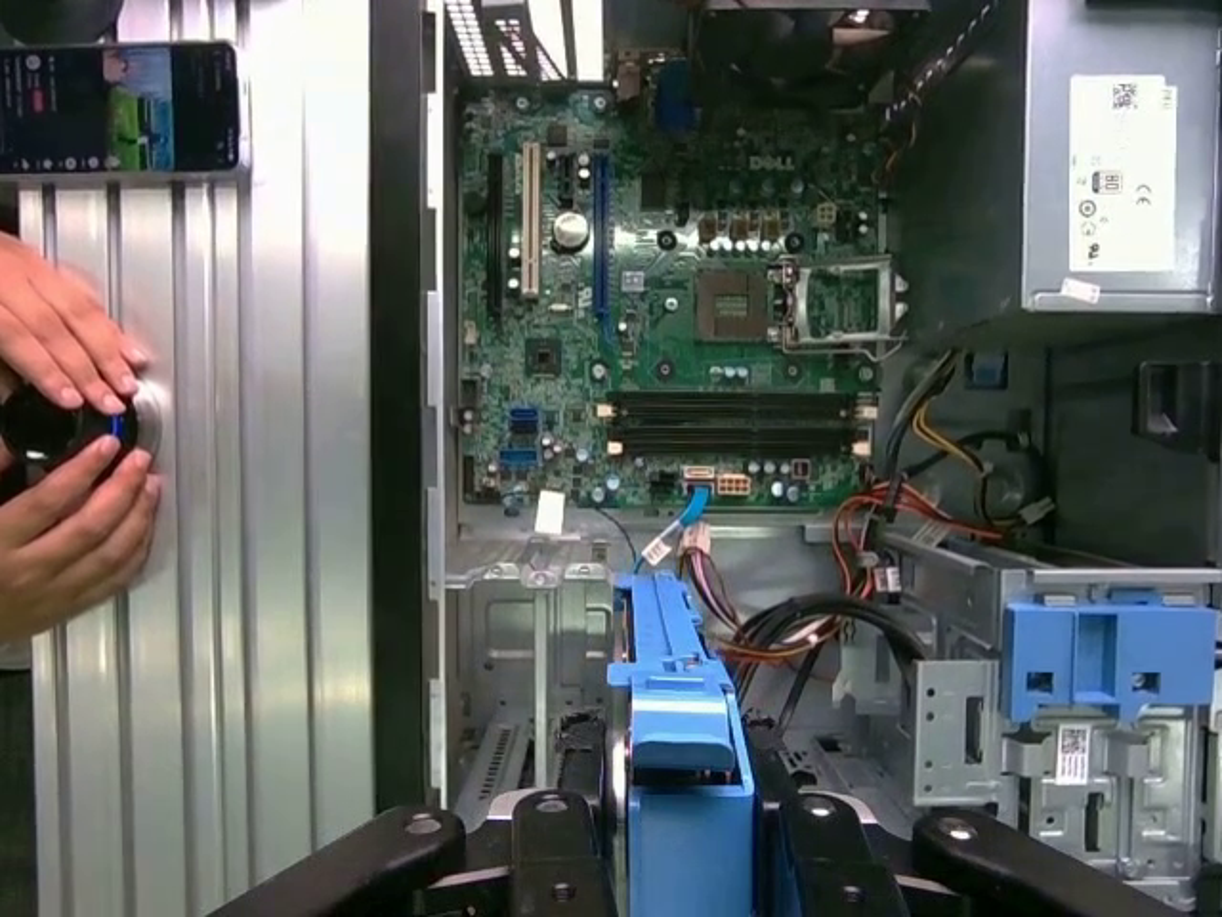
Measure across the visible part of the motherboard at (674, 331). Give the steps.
Actual size ≈ 23.0 cm
Endpoints: (674, 102), (674, 505)
Size in the image = 505 − 102 = 403 px
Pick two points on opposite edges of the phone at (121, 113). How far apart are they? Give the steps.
Actual size ≈ 7.5 cm
Endpoints: (120, 44), (123, 173)
Size in the image = √((123 − 120)² + (173 − 44)²) = 129 px
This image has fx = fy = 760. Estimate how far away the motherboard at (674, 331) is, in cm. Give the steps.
Depth = focal length × actual size / size in the image = 760 × 23.0 / 403 = 43.4 cm
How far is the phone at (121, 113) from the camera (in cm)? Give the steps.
Depth = focal length × actual size / size in the image = 760 × 7.5 / 129 = 44.2 cm
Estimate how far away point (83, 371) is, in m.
0.418
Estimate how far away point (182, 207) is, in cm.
45.4
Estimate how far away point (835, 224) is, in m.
0.438
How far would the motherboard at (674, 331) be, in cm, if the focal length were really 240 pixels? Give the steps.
Depth = focal length × actual size / size in the image = 240 × 23.0 / 403 = 13.7 cm
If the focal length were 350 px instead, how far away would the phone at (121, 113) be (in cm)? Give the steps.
Depth = focal length × actual size / size in the image = 350 × 7.5 / 129 = 20.3 cm
